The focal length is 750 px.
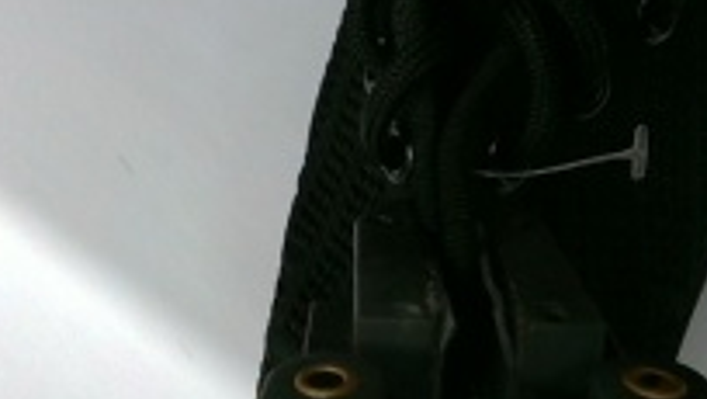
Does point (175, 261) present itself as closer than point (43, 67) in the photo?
Yes

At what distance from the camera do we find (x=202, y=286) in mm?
260

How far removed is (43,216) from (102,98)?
0.05 meters

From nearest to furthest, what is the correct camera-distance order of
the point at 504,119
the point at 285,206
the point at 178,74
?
the point at 504,119 < the point at 285,206 < the point at 178,74

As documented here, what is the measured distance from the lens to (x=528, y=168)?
0.402ft

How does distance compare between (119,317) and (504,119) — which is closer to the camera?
(504,119)

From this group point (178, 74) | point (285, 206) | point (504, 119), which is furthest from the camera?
point (178, 74)

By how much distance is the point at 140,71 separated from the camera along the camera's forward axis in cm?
28.0

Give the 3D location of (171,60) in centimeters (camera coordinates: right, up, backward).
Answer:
(-6.6, 5.0, -27.6)

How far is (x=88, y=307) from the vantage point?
0.27 metres

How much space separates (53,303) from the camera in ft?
0.92

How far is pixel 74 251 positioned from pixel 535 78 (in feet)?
0.69

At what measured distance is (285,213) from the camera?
0.833 feet

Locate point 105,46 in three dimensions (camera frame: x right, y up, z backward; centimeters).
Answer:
(-9.3, 5.7, -28.6)

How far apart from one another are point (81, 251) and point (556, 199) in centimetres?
20.2

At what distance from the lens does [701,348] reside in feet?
0.68

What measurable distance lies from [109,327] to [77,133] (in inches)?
2.91

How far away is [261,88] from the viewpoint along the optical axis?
0.26 meters

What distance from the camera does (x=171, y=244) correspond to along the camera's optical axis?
10.49 inches

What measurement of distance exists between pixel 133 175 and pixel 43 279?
0.05 m

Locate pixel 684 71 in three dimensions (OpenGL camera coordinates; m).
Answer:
(0.057, 0.022, -0.128)

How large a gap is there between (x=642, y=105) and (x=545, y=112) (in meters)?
0.02
